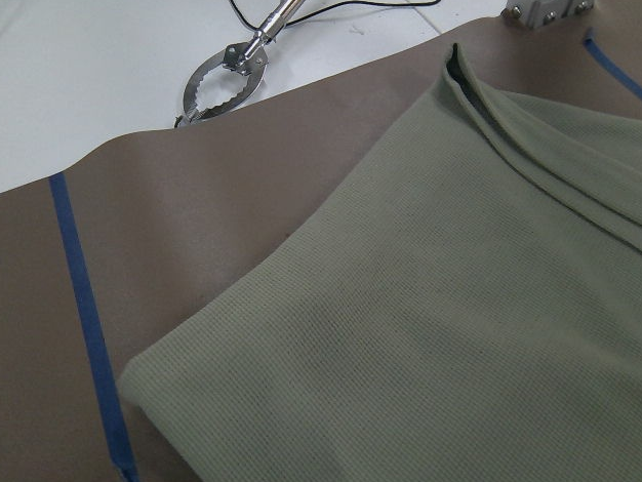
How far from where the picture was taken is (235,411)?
234mm

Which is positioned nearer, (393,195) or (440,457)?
(440,457)

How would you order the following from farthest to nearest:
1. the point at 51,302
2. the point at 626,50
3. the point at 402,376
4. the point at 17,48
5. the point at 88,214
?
the point at 17,48 → the point at 626,50 → the point at 88,214 → the point at 51,302 → the point at 402,376

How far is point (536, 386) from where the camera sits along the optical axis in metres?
0.237

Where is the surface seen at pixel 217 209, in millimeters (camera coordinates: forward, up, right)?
(302, 20, -65)

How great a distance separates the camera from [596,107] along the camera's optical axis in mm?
338

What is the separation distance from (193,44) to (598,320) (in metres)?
0.508

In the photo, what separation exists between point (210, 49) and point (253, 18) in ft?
0.246

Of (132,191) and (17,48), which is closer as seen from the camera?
(132,191)

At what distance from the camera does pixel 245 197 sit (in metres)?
0.307

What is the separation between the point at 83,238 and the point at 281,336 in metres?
0.143

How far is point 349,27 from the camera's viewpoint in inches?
22.42

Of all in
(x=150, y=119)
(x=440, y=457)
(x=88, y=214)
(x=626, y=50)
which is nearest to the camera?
(x=440, y=457)

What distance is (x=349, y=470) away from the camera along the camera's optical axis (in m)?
0.220

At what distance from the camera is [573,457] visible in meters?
0.219

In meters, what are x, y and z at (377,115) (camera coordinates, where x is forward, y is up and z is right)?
(0.342, 0.090, 0.041)

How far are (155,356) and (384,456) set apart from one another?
4.79 inches

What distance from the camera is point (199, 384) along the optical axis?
0.235 metres

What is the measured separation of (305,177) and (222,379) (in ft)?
0.460

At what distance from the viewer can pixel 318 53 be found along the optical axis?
546mm

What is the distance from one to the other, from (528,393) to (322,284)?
0.118m

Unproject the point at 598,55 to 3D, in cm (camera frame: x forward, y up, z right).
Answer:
(36.6, 14.2, 21.3)

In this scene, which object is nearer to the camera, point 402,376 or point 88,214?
point 402,376
